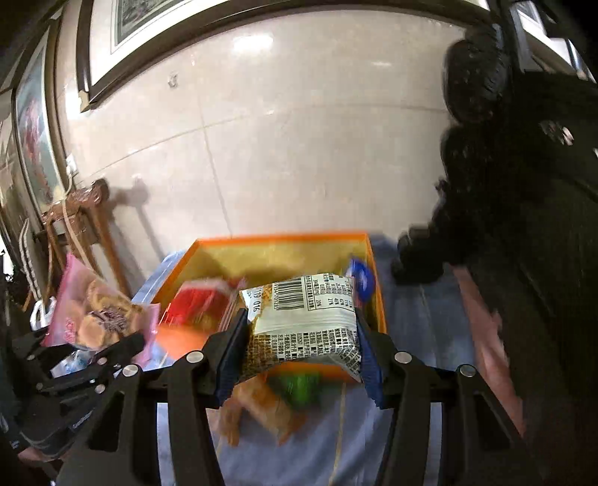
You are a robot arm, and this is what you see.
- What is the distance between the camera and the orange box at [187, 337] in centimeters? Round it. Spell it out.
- Twenty-four centimetres.
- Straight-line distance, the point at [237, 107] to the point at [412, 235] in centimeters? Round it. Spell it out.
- Forty centimetres.
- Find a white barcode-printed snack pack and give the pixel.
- [303, 322]
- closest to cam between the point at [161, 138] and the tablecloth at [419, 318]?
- The tablecloth at [419, 318].
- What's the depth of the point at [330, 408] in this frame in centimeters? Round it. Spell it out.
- Twenty-five centimetres.
